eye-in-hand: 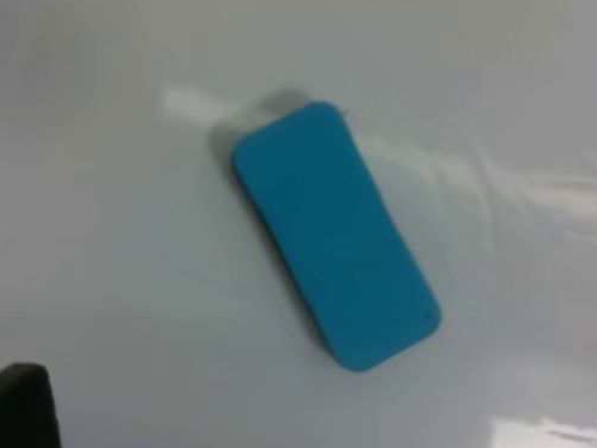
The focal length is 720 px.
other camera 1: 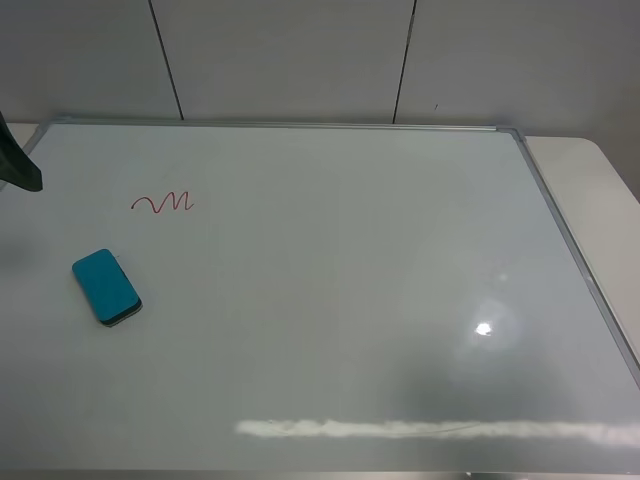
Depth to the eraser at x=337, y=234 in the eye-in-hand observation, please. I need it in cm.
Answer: 29.6 centimeters
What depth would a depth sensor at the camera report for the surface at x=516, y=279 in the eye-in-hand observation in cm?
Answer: 32.5 centimeters
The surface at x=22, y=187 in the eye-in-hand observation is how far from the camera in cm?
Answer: 28.7 centimeters
